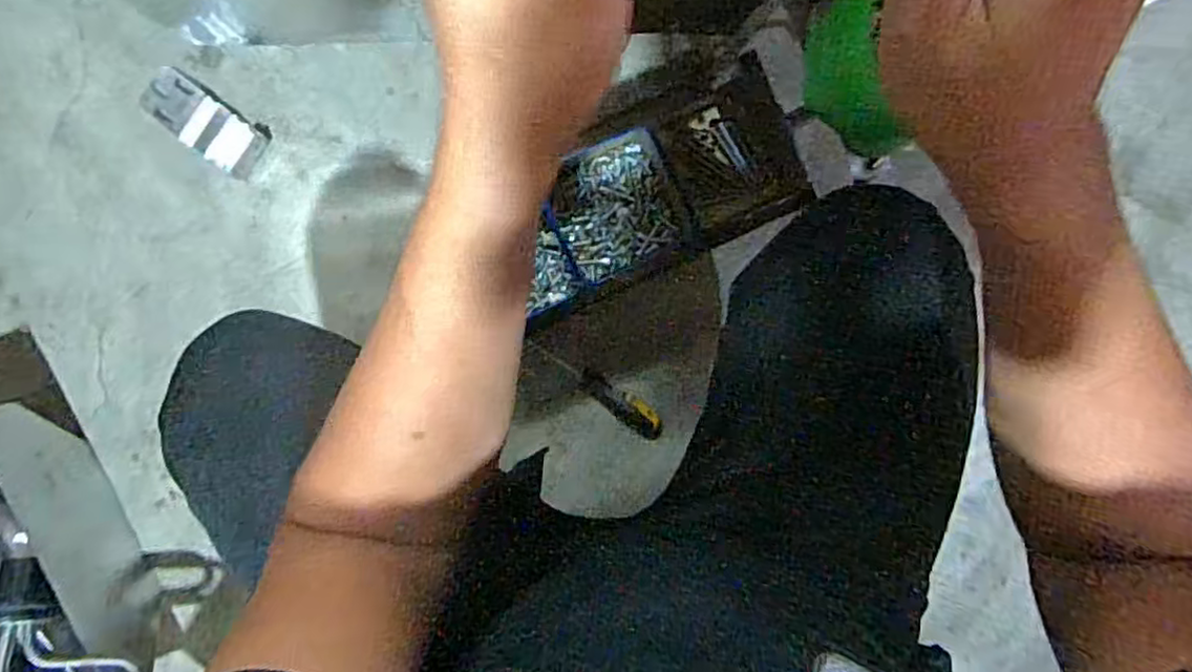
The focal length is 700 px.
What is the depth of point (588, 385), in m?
0.79
